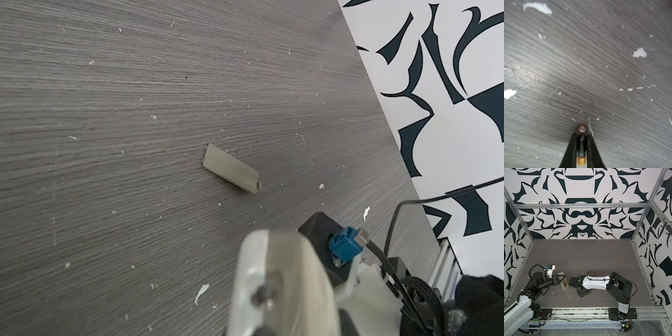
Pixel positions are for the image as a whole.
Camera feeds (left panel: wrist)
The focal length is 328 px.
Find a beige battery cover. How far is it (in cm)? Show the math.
Pixel: (231, 170)
Edge pixels: (204, 153), (260, 187)
Size in pixels = √((260 - 204)² + (187 - 153)²) = 66 px
Physical size ≈ 6.0 cm
Depth = focal length × physical size / size in pixels = 328 × 6.0 / 66 = 29.8 cm
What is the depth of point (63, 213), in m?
0.185
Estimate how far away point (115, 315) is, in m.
0.186
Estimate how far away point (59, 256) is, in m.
0.176
